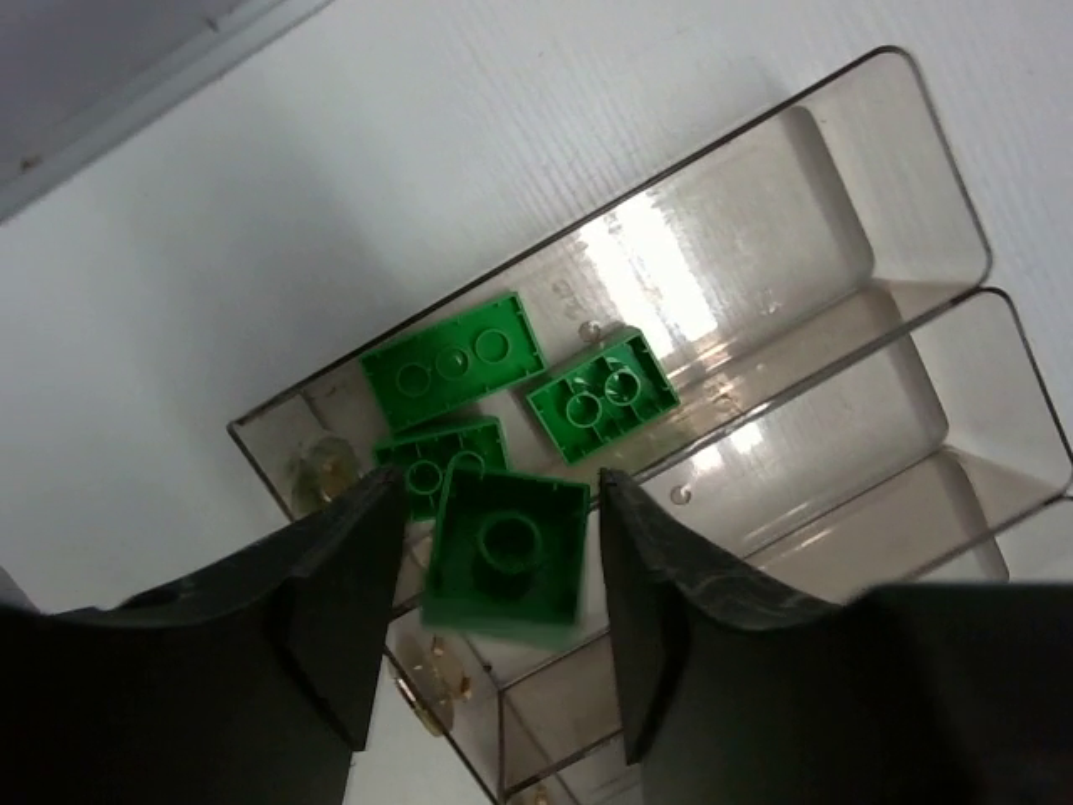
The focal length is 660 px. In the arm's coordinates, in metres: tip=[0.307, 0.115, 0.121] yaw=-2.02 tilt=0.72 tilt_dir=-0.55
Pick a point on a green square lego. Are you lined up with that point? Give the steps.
Green square lego: pixel (508, 549)
Going straight down, the gripper lands at: (500, 482)
Offset right in the image: about 0.001 m
Offset up in the image: about -0.011 m
Image right, in the arm's axes = (cos(yaw), sin(yaw)) = (cos(-2.02), sin(-2.02)) = (-0.434, -0.901)
Image up, in the arm's axes = (-sin(yaw), cos(yaw)) = (0.901, -0.434)
Move = offset right * image right + offset up * image up = 0.001 * (-0.434, -0.901) + (-0.011) * (0.901, -0.434) = (-0.010, 0.004) m
New position = tip + move = (0.307, 0.115) + (-0.010, 0.004) = (0.297, 0.119) m
Distance to move = sqrt((-0.010)^2 + 0.004^2) = 0.011 m
Lined up (within 0.02 m)? 0.011 < 0.02, so yes
